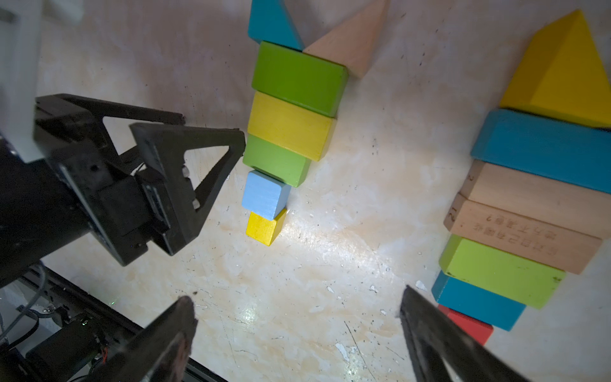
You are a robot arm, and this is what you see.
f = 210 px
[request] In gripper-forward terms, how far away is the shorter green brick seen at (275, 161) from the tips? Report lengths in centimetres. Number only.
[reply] 9.4
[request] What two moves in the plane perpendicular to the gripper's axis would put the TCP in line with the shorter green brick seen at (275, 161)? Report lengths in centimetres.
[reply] left 1.9, up 2.7
